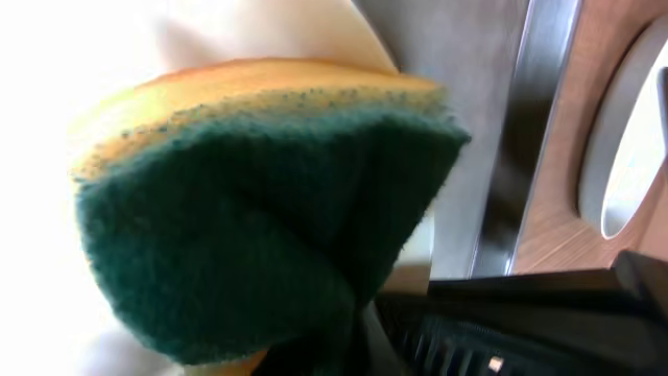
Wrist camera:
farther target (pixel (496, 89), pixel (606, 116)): pixel (606, 116)
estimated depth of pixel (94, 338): 2.8 inches
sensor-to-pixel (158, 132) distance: 2.4 inches
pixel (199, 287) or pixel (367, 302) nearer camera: pixel (199, 287)
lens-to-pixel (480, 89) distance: 5.1 inches
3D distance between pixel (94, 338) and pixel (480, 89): 5.5 inches
